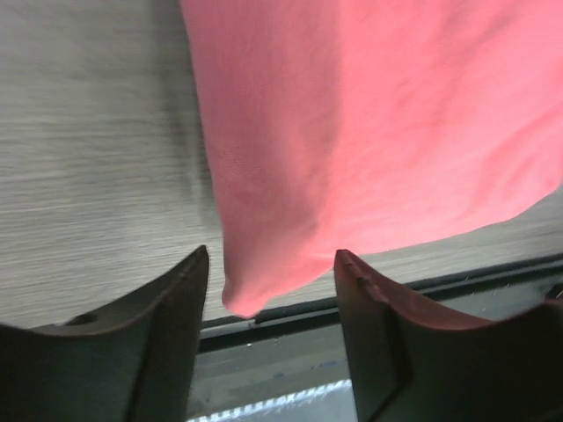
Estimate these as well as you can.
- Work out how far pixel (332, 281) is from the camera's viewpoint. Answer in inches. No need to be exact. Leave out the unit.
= 10
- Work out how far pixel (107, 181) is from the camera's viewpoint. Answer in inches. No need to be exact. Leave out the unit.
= 6
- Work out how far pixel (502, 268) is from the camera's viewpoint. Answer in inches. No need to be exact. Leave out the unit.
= 13
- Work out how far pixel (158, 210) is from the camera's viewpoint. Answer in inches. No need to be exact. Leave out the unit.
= 7
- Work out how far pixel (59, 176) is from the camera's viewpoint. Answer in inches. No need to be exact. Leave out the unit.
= 6
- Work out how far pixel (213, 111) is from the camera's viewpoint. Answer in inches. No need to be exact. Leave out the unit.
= 5
